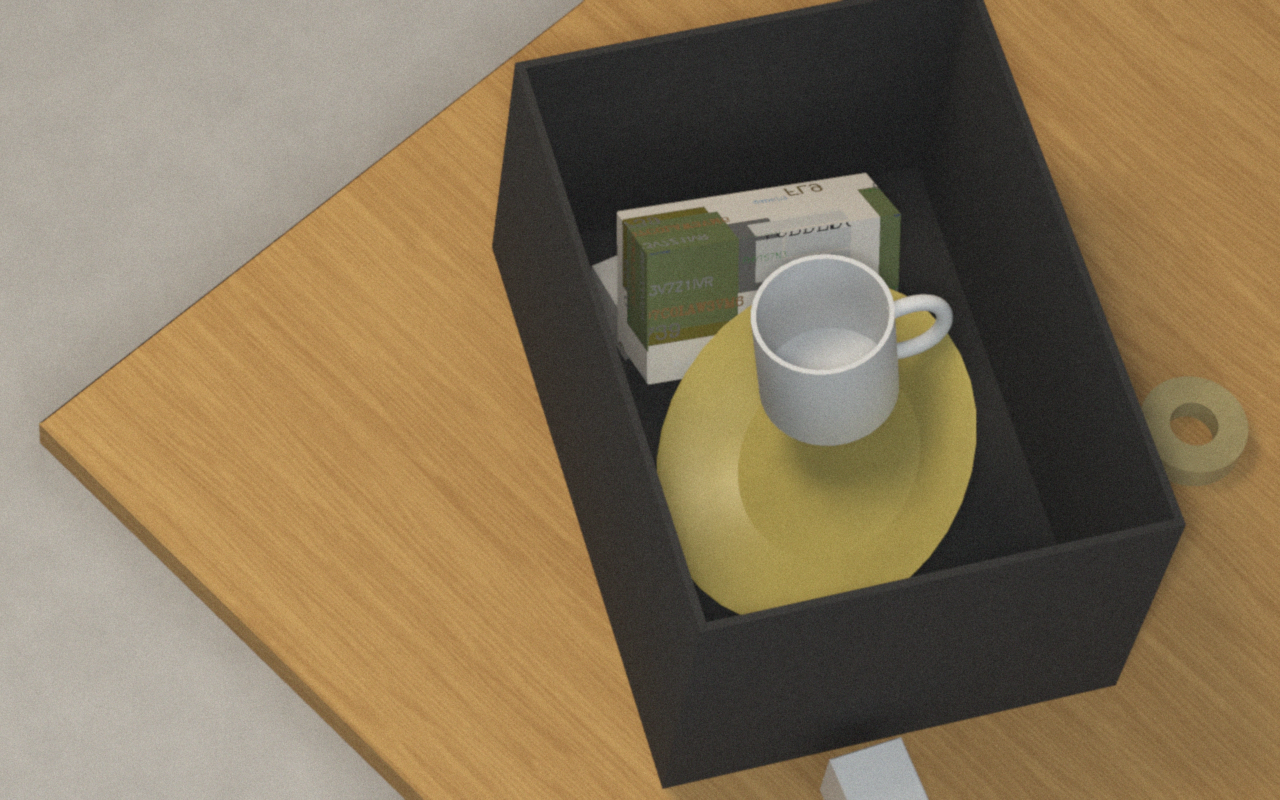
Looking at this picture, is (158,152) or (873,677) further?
(158,152)

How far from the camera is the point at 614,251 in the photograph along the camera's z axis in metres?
2.908

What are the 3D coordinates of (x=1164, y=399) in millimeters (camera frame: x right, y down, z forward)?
(341, 0, 2873)

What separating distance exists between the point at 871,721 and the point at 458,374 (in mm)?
361

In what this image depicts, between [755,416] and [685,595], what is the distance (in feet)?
0.819

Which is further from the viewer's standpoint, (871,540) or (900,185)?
(900,185)

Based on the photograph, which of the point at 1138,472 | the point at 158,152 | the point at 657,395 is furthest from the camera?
the point at 158,152

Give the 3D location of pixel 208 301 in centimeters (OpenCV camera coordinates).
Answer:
(-28.0, -6.4, 286.4)

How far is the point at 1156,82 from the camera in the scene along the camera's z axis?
3.018m

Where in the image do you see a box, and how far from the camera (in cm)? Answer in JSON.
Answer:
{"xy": [731, 258], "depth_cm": 276.0}

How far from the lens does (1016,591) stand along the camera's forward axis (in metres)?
2.614

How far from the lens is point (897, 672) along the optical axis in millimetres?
2670

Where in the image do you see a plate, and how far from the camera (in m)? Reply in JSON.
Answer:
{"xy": [807, 497], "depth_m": 2.740}

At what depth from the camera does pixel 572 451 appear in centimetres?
278.3

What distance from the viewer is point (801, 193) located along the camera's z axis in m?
2.810

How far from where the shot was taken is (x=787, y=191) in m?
2.812

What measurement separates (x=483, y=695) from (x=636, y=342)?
0.801 ft

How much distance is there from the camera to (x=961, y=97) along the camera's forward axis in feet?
9.306

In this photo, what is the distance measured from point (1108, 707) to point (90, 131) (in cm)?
144.2
